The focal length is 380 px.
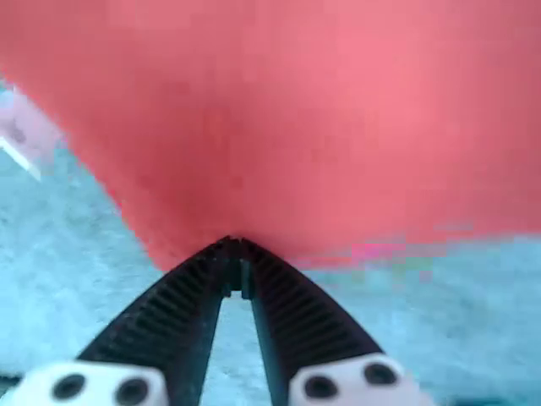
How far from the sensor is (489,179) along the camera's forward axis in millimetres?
113

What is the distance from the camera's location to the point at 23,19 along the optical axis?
9.9 cm

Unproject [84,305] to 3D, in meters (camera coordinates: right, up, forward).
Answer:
(-0.083, -0.049, 0.176)

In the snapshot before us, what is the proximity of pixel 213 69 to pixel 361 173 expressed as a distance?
53 mm

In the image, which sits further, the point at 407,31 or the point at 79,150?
the point at 79,150

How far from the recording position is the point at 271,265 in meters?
0.118

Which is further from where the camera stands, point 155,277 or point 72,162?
point 155,277

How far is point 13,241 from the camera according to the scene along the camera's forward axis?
0.153m

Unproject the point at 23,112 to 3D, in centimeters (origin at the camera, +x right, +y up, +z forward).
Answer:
(-7.4, 2.6, 11.8)

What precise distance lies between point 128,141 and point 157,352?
2.57 inches

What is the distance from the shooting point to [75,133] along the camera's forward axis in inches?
4.76

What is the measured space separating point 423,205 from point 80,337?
0.174 m

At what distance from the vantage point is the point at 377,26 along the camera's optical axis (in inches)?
3.67

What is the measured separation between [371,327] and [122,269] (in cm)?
10.6

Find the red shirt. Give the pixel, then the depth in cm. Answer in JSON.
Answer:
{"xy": [279, 118], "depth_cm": 11.1}

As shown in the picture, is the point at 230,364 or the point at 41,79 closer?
the point at 41,79

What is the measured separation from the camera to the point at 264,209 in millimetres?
128

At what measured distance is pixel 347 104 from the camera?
0.107 m
